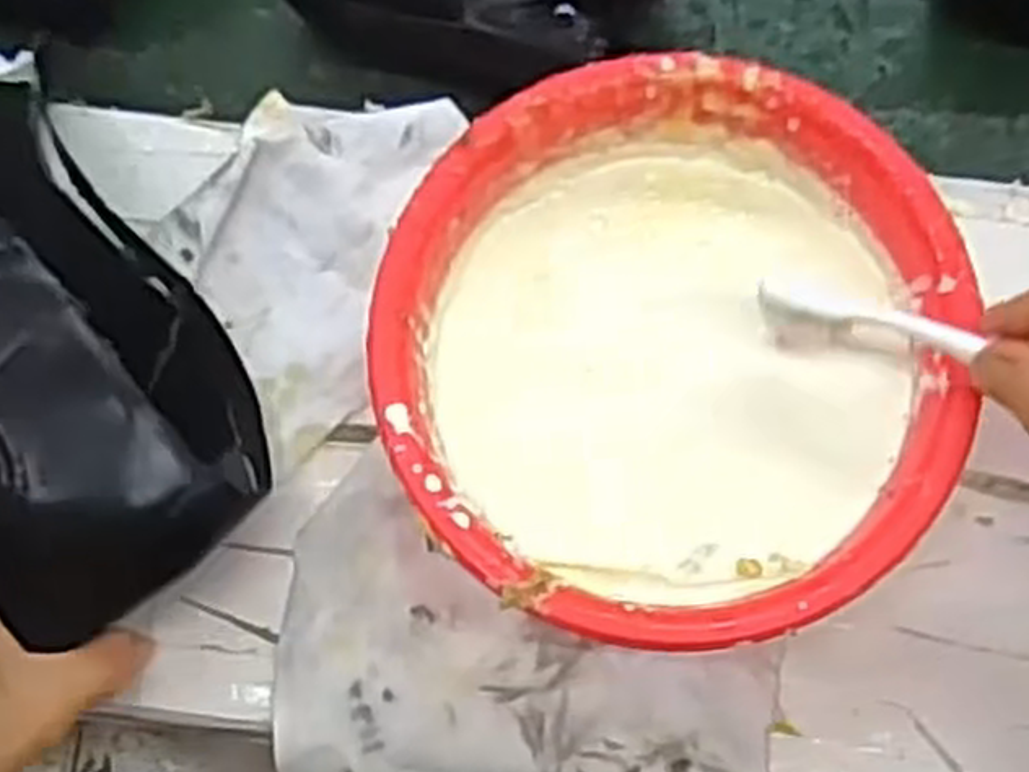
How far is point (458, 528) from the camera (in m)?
0.392
